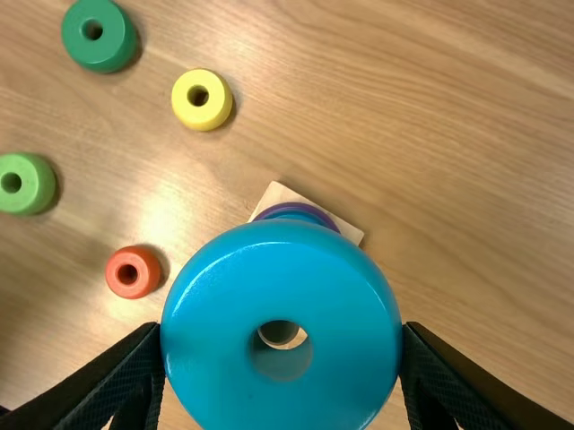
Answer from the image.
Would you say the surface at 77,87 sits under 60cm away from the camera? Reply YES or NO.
YES
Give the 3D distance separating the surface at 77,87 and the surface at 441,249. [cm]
33.9cm
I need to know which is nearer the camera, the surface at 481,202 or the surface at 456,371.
the surface at 456,371
